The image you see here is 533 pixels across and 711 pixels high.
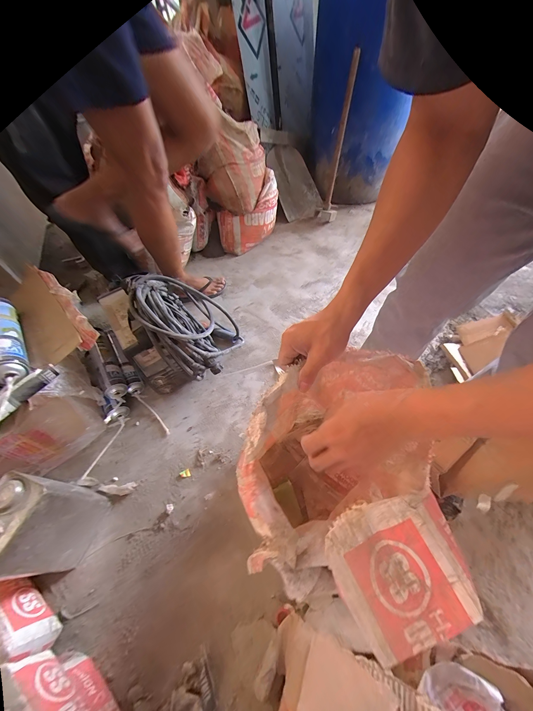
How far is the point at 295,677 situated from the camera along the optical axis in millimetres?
424

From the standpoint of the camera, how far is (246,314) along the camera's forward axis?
1059 mm

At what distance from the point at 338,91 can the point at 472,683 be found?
1977 millimetres

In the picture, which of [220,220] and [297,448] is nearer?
[297,448]

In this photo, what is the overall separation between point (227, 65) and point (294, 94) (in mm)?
440

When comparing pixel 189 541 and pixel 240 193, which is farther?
pixel 240 193

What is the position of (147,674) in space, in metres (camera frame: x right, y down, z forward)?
(-0.234, 0.624, 0.496)

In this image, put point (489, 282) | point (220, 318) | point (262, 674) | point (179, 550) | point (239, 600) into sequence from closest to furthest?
point (489, 282)
point (262, 674)
point (239, 600)
point (179, 550)
point (220, 318)

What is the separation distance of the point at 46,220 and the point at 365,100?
71.13 inches

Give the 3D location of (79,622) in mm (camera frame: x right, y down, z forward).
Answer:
(-404, 577, 547)

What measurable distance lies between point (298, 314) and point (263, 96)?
107.1cm

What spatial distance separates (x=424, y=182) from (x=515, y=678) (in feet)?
2.483

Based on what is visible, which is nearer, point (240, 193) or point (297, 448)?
point (297, 448)

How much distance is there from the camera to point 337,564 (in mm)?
277

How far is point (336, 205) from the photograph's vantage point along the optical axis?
1385 millimetres

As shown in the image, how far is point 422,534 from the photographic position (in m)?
0.272

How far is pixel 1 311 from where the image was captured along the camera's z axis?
0.629 metres

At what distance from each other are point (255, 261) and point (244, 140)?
0.463 m

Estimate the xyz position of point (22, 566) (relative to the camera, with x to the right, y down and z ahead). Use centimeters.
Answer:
(-45.8, 39.6, 47.5)

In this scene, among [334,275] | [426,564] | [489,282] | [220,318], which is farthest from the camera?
[334,275]

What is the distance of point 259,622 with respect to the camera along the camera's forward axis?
0.528 meters

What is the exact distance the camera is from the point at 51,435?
679 millimetres

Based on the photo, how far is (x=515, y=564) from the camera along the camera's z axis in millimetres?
596
